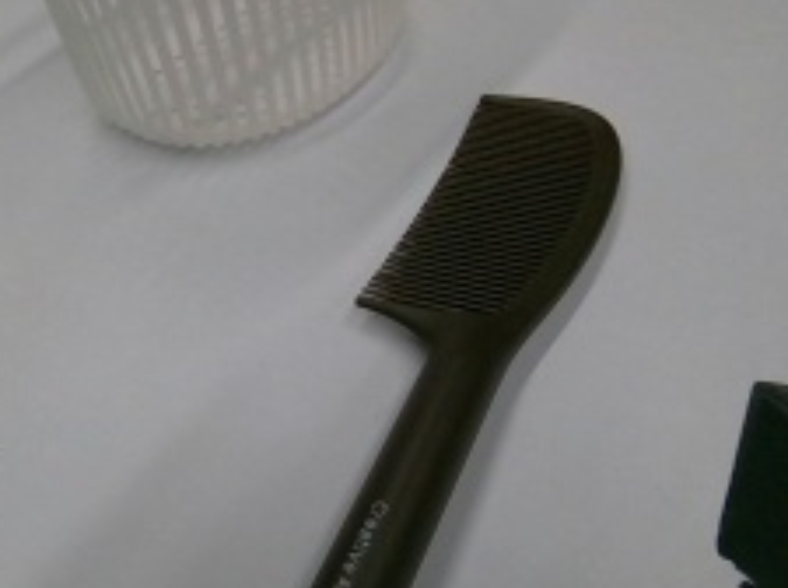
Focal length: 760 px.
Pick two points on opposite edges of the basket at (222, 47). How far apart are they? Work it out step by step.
Real size ≈ 10.4 cm
Edge pixels: (75, 68), (379, 68)
Size in the image = 379 - 75 = 304 px
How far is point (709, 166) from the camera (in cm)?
22.5
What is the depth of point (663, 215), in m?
0.217
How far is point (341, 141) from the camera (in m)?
0.252
